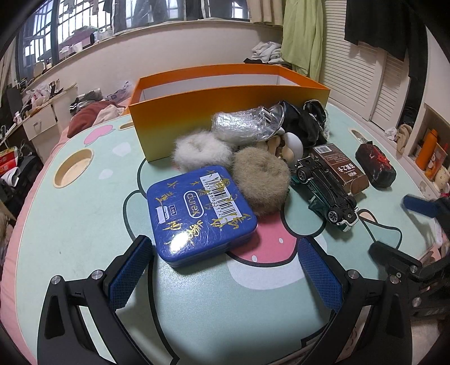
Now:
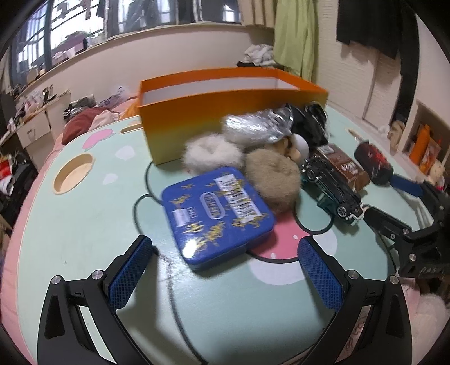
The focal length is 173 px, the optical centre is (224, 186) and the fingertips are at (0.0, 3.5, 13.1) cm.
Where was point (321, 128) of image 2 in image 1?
[318, 127]
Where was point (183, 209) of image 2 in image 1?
[165, 207]
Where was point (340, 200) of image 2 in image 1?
[331, 204]
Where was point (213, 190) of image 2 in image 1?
[196, 189]
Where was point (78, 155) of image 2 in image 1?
[80, 150]
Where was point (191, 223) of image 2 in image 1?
[172, 221]
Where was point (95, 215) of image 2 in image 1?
[90, 210]
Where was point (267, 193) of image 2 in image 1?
[251, 193]
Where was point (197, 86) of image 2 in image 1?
[196, 83]
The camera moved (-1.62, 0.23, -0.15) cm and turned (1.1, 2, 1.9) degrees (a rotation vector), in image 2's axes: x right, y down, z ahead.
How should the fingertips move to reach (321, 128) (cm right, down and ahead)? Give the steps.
In image 1: (318, 127)
Lens distortion: too large to triangulate
Estimated depth ≈ 17.9 cm
Right of the camera ≈ 11.8 cm
Down from the camera ≈ -7.1 cm
Offset = (right, down, depth) - fingertips = (11.8, -7.1, 17.9) - (0.0, 3.5, 13.1) = (11.8, -10.6, 4.8) cm
Between the fingers? no
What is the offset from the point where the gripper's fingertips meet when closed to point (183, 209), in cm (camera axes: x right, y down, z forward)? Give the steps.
In image 1: (165, 207)
Lens distortion: small
With the camera's turn undone = (165, 207) rotated by (-1.1, -2, -1.9) degrees = (159, 213)
Shift in x = 159 - 183 = -24 px
Pixels from centre = 159 - 224 = -65 px
Depth = (focal length * move right - pixels from centre * move ahead) / shift = (173 * (-1.62) - (-65) * (-0.15)) / (-24) = (-280.26 - 9.75) / (-24) = -290.01 / (-24) = 12.1 cm
Right of the camera = (x - centre x) * depth / focal length = (183 - 224) * 12.1 / 173 = -2.9 cm
Down from the camera = (y - centre y) * depth / focal length = (209 - 186) * 12.1 / 173 = 1.6 cm
Offset = (right, down, depth) - fingertips = (-2.9, 1.6, 12.1) - (0.0, 3.5, 13.1) = (-2.9, -1.9, -1.0) cm
Between the fingers? no
